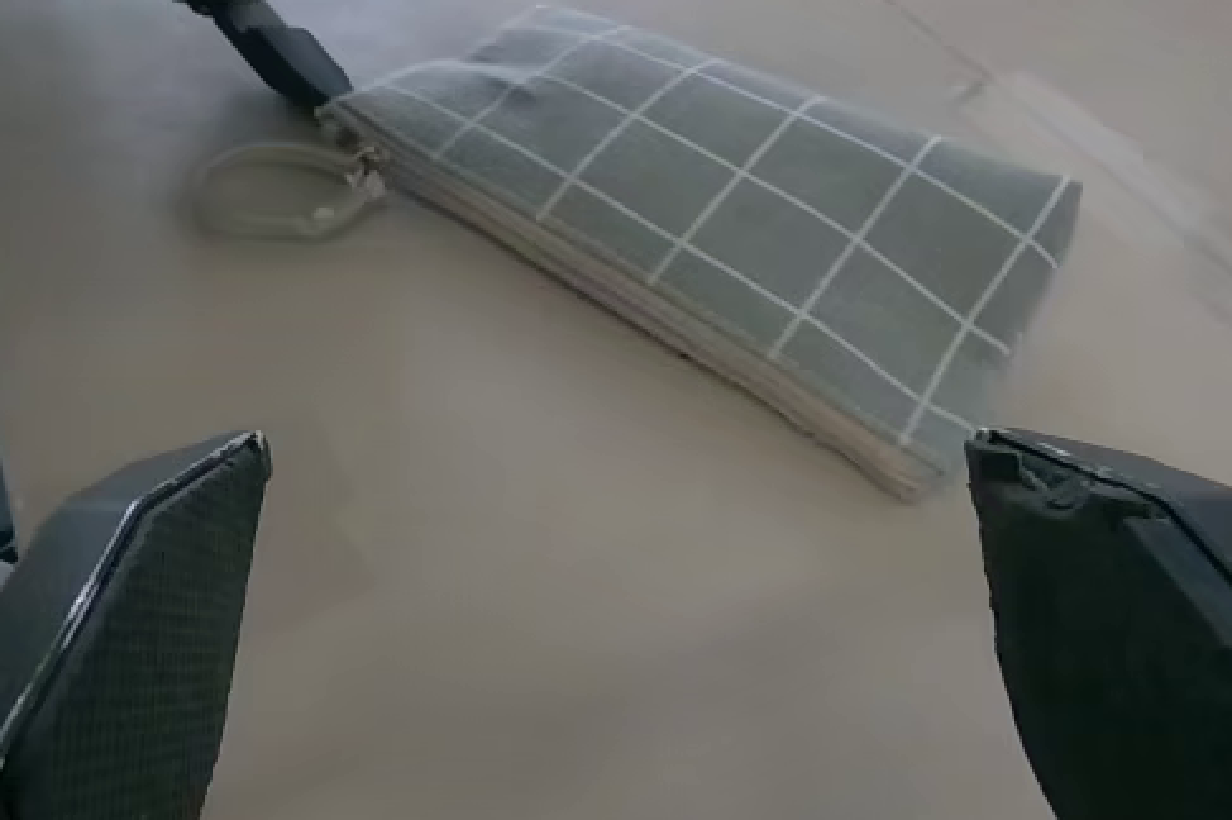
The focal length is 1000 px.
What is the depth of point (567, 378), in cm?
28.3
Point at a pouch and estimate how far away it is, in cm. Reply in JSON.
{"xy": [739, 246], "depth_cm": 30.2}
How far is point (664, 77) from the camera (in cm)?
34.5
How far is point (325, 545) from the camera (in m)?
0.240
